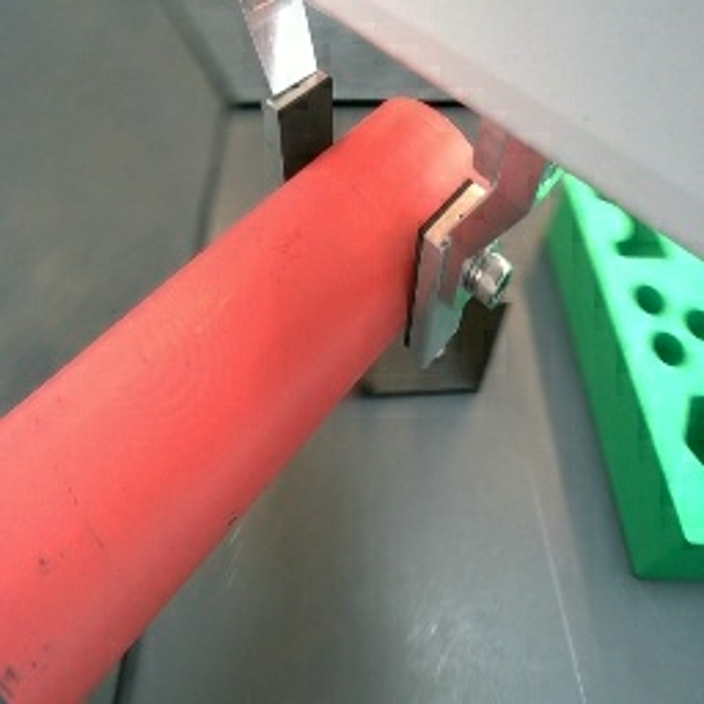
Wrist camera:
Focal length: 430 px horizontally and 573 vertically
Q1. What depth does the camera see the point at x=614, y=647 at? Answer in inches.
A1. 9.4 inches

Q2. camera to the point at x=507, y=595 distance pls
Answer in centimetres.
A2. 25.2 centimetres

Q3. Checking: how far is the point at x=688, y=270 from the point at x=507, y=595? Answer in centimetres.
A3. 21.7 centimetres

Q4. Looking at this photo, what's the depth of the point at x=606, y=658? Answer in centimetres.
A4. 23.7 centimetres

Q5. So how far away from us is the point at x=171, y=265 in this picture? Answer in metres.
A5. 0.348 metres

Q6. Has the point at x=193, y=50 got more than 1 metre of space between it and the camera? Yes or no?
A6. no

